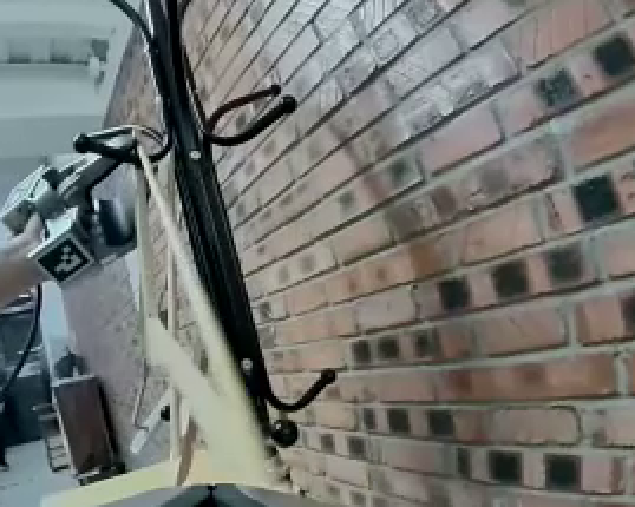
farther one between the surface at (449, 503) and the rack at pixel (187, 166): the surface at (449, 503)
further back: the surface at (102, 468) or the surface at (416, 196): the surface at (102, 468)
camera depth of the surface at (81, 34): 142.8 cm
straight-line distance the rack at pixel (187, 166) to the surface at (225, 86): 55.0 cm
